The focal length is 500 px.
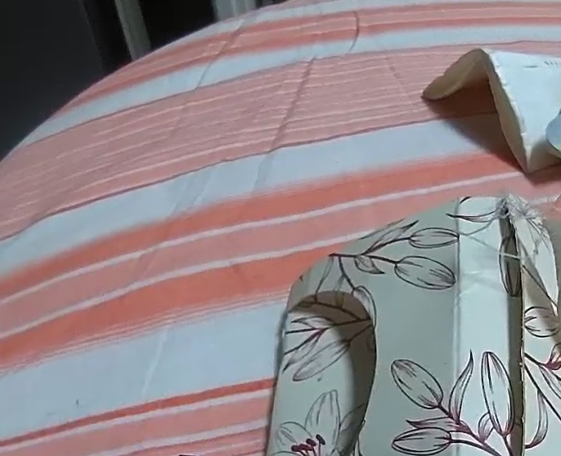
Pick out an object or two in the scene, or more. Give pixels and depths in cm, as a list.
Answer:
- round table (34,356): 14.6 cm

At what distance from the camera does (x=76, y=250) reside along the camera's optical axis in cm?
17.9

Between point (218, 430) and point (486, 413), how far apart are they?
66 mm

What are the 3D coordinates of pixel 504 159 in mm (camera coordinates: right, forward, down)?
(79, 170, -27)

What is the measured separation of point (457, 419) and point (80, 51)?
0.691m

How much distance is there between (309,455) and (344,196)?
0.302 ft

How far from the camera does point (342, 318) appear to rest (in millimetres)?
117

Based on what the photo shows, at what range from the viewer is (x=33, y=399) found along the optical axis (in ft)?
0.439

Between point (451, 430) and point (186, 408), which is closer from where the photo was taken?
point (451, 430)

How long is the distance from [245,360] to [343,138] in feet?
0.333

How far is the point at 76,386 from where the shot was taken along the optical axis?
0.133 m

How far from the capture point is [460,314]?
0.086 meters

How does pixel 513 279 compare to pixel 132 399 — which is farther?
pixel 132 399

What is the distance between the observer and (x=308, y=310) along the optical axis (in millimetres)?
124

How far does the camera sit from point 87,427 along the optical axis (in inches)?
4.82

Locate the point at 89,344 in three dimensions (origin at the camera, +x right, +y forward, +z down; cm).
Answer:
(-5.9, 14.4, 3.2)

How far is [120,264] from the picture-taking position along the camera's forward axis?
16.7 cm

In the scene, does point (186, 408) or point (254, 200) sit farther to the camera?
point (254, 200)
